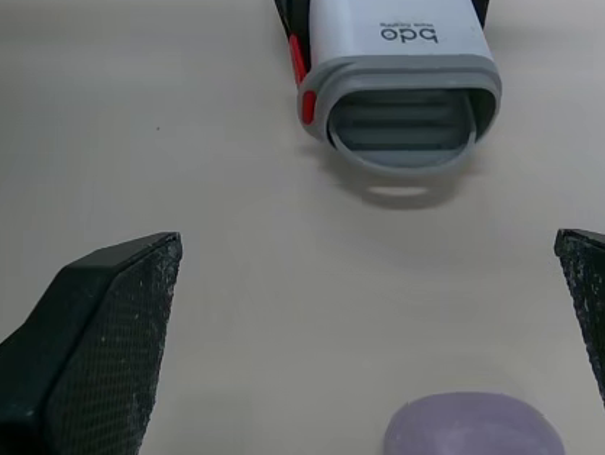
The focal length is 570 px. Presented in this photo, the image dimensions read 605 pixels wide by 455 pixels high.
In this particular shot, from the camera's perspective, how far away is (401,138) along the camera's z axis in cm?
21.3

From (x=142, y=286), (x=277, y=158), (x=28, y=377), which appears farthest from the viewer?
(x=277, y=158)

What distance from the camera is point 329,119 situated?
20.8 centimetres

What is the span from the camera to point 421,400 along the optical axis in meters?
0.156

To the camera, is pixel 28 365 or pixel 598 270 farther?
pixel 598 270

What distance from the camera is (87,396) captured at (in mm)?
65

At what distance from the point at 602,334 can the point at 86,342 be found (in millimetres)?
75

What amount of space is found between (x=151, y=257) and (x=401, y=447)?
9.4 centimetres

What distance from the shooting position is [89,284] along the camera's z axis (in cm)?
7.1

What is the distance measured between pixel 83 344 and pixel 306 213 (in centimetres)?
14.6

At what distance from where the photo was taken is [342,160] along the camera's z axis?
0.227 meters

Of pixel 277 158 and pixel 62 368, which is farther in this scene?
pixel 277 158

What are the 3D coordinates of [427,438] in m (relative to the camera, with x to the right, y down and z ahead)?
(0.033, 0.056, 0.150)

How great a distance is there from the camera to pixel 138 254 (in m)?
0.086

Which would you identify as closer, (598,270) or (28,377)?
(28,377)

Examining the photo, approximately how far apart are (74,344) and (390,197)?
0.542ft

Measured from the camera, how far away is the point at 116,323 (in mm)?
73

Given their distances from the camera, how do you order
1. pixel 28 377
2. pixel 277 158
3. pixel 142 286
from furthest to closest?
pixel 277 158 → pixel 142 286 → pixel 28 377

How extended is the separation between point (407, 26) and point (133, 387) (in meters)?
0.166

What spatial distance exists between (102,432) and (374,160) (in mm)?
159

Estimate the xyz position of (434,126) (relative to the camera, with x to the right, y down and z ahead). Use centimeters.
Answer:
(5.0, -3.8, 21.3)

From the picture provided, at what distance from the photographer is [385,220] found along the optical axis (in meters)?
0.207

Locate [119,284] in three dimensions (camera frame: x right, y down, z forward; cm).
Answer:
(-2.4, 0.7, 7.5)
